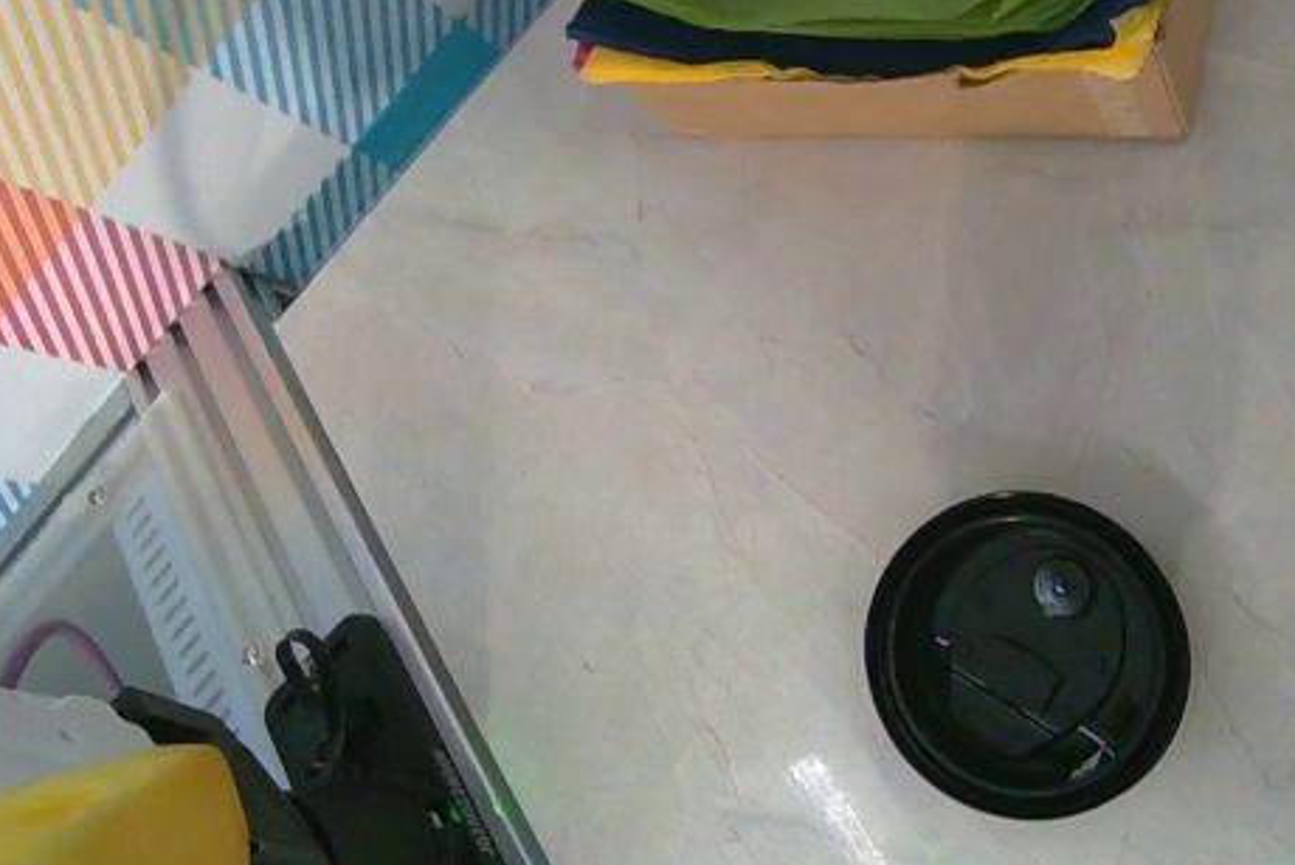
Query: Give your best guess for how wide the black lid is. (in centimetres)
Result: around 9.0 centimeters
